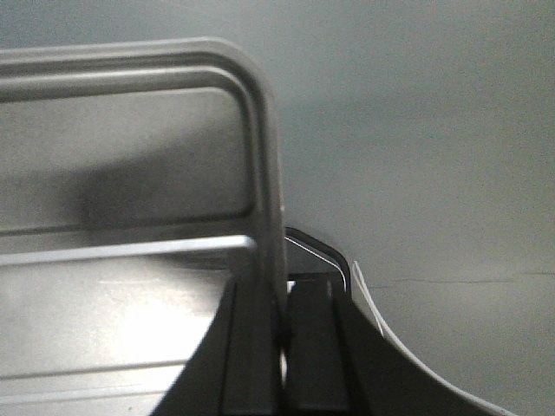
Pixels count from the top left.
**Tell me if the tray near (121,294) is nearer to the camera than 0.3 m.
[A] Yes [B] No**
A

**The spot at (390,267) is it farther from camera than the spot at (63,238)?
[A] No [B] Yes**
B

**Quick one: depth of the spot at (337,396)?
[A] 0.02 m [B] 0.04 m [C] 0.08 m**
C

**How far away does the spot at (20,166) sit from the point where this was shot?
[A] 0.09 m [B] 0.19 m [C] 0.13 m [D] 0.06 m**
C

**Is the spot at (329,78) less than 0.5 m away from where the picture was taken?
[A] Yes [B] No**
B

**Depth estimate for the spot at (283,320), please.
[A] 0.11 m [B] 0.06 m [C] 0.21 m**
A

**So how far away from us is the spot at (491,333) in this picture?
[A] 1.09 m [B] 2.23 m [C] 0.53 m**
A

